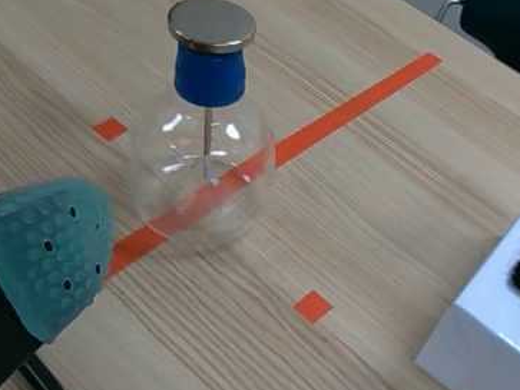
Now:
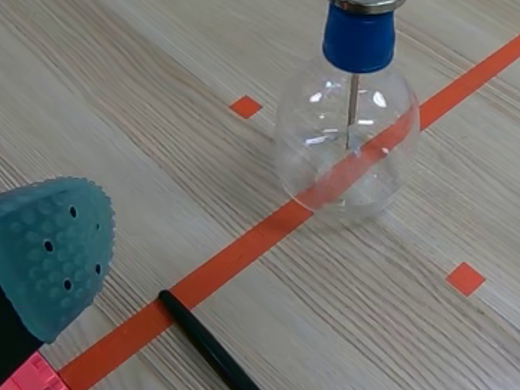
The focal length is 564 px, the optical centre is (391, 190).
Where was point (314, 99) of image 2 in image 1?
[167, 129]
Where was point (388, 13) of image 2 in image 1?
[237, 53]
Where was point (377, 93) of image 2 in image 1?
[230, 126]
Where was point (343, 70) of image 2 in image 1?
[193, 104]
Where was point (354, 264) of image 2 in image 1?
[203, 291]
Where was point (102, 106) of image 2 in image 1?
out of view
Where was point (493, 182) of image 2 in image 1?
[352, 214]
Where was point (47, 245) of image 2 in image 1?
on the gripper
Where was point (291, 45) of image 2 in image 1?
[166, 68]
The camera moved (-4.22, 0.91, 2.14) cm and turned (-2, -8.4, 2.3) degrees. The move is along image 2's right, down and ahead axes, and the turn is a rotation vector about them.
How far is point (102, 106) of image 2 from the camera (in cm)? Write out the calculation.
In image 1: out of view, so can't triangulate
Depth by eye ≈ 42.2 cm
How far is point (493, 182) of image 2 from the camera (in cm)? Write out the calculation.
In image 1: (352, 214)
Lens distortion: small
Without the rotation = (352, 214) rotated by (2, 8.4, -2.3) degrees = (435, 194)
Parallax in x = 435 - 493 = -58 px
Pixels from centre = 435 - 391 = 44 px
Depth = (focal length · move right - pixels from centre · move ahead) / parallax = (564 · (-4.22) - 44 · 2.14) / (-58) = (-2380.08 - 94.16) / (-58) = -2474.24 / (-58) = 42.7 cm
